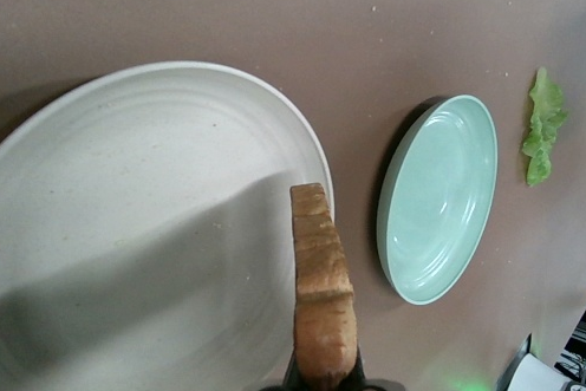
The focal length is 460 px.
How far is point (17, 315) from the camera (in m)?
0.184
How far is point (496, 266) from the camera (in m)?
0.660
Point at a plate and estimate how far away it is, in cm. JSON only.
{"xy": [438, 188], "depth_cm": 45.6}
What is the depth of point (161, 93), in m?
0.210
